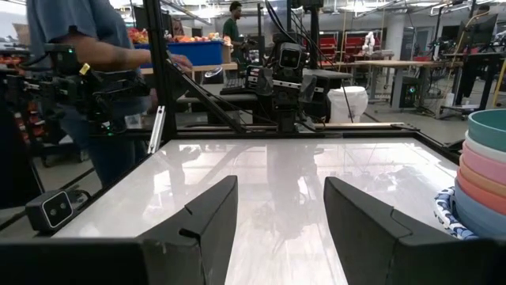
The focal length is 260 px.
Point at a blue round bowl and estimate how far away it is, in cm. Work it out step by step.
Pixel: (484, 221)
Endpoints: (467, 227), (482, 205)
Span in pixels = √((482 - 467)² + (227 - 205)²) = 27 px
Real span ≈ 3.1 cm
Distance from the camera = focal length × real span / span in pixels = 260 × 3.1 / 27 = 29.9 cm
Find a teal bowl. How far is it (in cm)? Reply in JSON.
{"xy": [491, 135], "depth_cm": 24.9}
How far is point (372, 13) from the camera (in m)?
4.316
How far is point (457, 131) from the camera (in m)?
2.916
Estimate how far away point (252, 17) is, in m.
4.043
